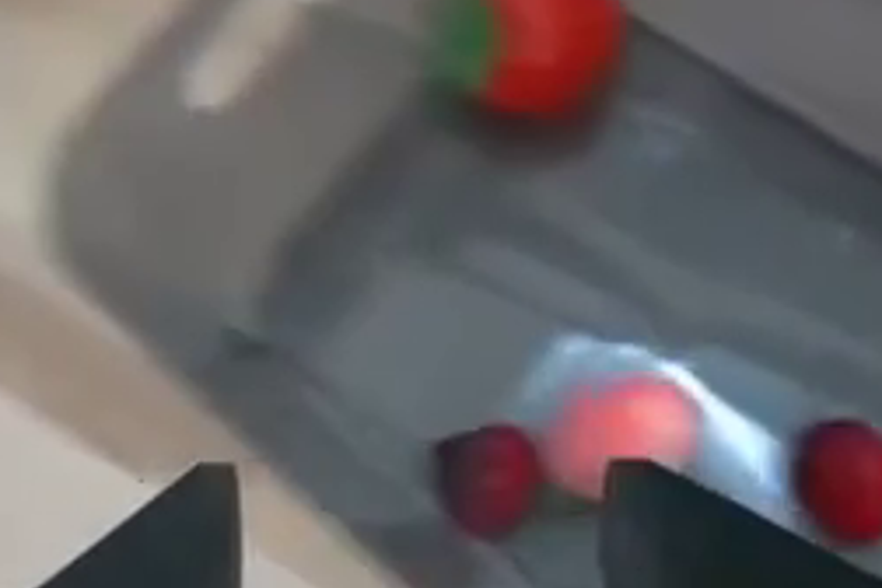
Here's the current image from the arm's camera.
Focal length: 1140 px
Query: If the small red strawberry near x=488, y=460 were nudged slightly leftward in the image, would it get farther sideways from the bright red round fruit near x=852, y=477?
Result: yes
Query: Of the two ends of the x-interval covering the bright red round fruit near x=852, y=477 and the small red strawberry near x=488, y=460, which, left or right, is set by the bright red round fruit near x=852, y=477?
Result: right
